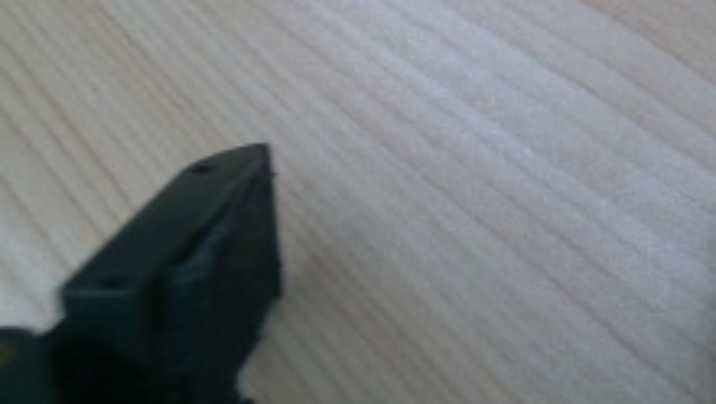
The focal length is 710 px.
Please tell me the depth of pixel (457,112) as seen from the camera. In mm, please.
In camera coordinates, pixel (457,112) has a depth of 115 millimetres.

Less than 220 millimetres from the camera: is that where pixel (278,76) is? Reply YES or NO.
YES

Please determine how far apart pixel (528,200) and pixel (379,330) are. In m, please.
A string stretched from pixel (528,200) to pixel (379,330) would measure 0.030 metres.

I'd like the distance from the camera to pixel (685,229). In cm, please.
The distance from the camera to pixel (685,229) is 10.2 centimetres.

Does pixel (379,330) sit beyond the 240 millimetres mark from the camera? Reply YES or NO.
NO

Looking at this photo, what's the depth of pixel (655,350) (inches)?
Relative to the camera, pixel (655,350) sits at a depth of 3.8 inches.

